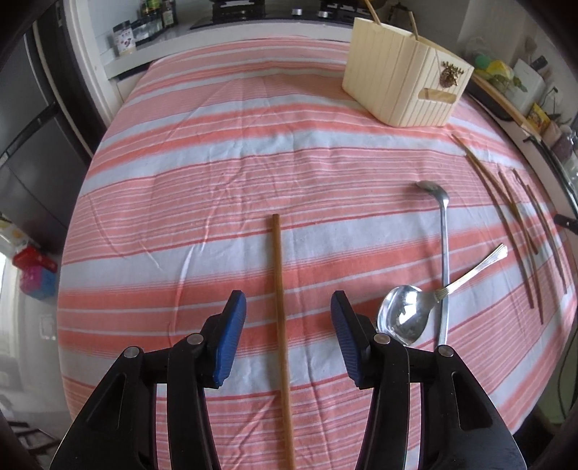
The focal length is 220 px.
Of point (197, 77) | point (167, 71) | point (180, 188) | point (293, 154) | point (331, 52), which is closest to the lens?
point (180, 188)

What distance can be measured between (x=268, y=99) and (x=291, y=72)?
11.4cm

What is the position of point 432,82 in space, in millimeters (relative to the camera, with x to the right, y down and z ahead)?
(177, -190, 176)

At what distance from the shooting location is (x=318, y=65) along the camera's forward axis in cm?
31.9

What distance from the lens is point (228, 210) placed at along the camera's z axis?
168 millimetres

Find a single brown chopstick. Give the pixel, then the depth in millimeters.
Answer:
(279, 289), 144 millimeters

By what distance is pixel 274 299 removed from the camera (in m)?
0.141

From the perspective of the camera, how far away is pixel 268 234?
0.161m

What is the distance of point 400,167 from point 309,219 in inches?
4.80

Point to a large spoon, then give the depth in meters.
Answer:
[405, 318], 0.120 meters

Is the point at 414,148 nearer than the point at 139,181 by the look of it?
No

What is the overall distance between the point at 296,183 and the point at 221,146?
0.285ft

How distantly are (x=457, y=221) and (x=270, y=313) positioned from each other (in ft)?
0.656

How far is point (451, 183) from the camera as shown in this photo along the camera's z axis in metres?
0.200

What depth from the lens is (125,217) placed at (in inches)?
6.32

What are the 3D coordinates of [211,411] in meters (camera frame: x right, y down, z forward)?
(-0.048, 0.109, 0.103)

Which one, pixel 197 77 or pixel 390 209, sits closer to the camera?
pixel 390 209

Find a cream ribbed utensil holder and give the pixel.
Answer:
(405, 90)

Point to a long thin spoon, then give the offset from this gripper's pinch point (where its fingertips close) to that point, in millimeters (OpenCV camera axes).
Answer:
(444, 246), offset (141, -28, 32)

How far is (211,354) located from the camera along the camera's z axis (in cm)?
7.2

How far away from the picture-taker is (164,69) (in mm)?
322
